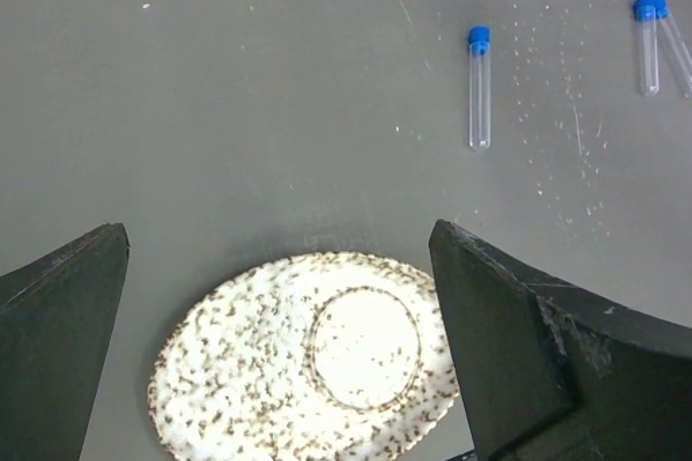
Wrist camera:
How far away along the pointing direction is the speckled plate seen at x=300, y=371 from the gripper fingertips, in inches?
The speckled plate seen at x=300, y=371: 0.6 in.
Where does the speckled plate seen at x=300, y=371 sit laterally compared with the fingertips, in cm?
1.3 cm to the right, approximately.
